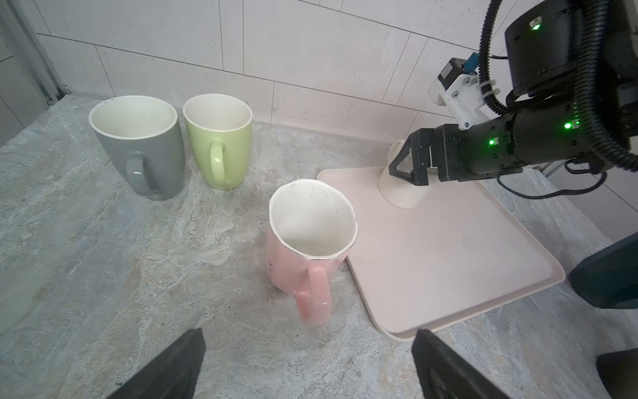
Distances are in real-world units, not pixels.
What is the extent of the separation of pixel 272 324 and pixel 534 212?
0.580 meters

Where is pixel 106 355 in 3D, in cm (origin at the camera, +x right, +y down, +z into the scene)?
(-18.0, 12.1, 19.6)

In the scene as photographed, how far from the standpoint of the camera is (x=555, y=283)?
1.182 feet

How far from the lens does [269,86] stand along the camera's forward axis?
0.455m

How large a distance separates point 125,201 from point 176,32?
290 mm

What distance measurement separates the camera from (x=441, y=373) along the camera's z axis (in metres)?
0.075

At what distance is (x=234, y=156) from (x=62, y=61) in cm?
40.2

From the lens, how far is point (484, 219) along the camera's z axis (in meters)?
0.421

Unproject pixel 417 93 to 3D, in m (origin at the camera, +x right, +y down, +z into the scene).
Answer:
(0.237, -0.238, 0.488)

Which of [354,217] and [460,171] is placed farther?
[460,171]

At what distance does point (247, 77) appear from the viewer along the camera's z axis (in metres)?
0.439

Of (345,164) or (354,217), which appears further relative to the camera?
(345,164)

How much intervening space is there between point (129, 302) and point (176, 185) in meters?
0.138

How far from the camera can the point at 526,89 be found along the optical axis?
0.191 metres

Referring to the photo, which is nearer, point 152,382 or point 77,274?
point 152,382

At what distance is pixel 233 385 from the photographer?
7.96 inches

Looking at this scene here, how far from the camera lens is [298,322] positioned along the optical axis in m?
0.245

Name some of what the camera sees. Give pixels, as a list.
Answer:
- upright pink mug [311,241]
